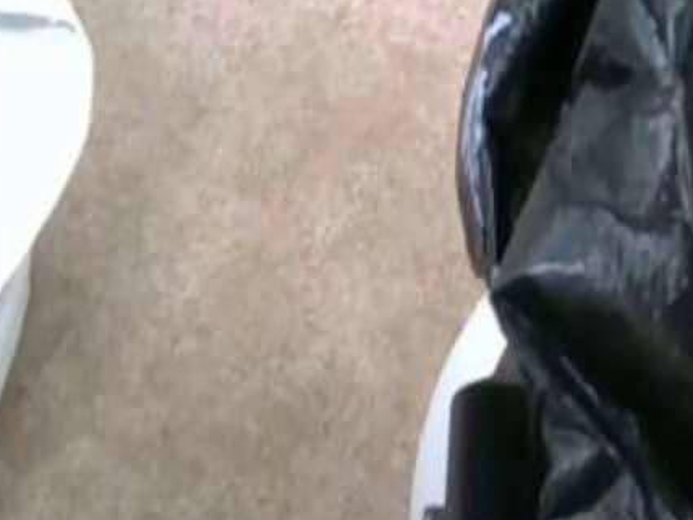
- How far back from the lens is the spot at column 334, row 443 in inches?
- 18.9in
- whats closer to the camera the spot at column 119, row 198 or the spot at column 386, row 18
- the spot at column 119, row 198
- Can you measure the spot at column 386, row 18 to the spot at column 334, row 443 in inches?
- 12.8in
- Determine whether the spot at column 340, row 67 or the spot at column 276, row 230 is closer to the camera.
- the spot at column 276, row 230
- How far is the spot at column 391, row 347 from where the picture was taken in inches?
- 20.3in
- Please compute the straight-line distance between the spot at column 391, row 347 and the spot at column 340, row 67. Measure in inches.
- 8.6in
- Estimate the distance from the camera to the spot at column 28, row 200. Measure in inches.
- 16.0in
